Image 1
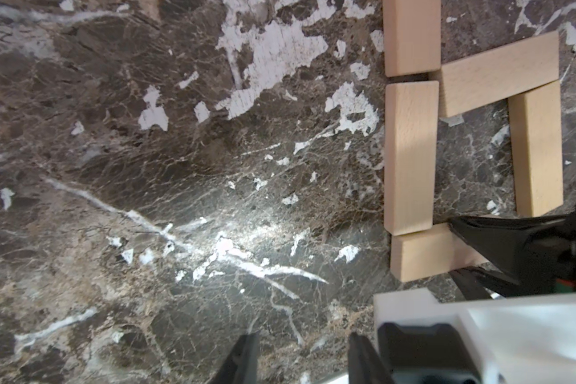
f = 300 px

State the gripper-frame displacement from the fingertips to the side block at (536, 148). 16 centimeters right, then 1 centimeter up, then 13 centimeters forward
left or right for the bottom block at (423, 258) right
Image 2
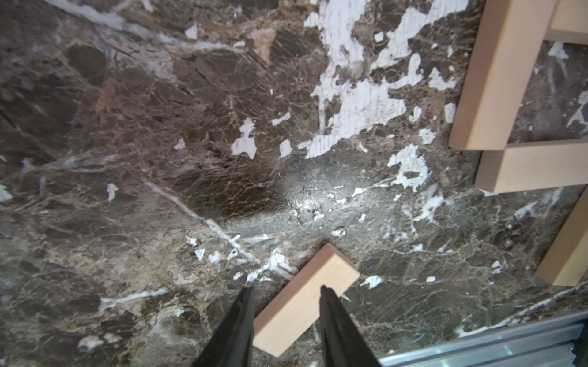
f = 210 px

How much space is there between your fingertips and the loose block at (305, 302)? around 6 centimeters
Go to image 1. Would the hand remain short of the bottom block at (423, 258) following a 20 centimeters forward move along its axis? no
